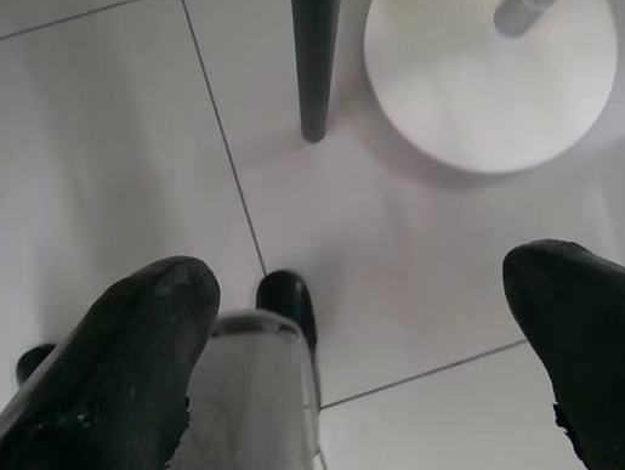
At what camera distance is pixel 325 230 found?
2.040 ft

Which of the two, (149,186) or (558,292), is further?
(149,186)

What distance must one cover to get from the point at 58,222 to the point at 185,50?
0.883 feet

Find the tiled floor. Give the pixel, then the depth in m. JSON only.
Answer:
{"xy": [64, 179], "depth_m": 0.614}

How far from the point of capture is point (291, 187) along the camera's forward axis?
62.5cm

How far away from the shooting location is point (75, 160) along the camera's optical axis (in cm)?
61.6

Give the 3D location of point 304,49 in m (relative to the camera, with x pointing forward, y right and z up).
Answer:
(0.358, -0.007, 0.137)

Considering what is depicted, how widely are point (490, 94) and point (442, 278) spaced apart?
0.234 m

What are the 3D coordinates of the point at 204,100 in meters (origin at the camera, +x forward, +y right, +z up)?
(0.627, -0.139, 0.173)

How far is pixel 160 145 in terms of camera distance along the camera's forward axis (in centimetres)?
62.1

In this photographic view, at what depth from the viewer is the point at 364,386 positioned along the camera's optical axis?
61.6 centimetres

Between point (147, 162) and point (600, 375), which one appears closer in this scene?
point (600, 375)

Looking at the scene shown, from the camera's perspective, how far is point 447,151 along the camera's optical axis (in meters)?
0.587

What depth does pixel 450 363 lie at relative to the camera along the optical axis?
61.7 centimetres

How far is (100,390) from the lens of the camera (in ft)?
0.199

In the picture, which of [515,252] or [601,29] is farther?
[601,29]

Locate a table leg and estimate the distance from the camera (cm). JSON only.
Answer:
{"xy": [316, 32], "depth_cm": 32.6}

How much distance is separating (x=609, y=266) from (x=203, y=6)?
26.26 inches

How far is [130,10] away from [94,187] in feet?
0.781
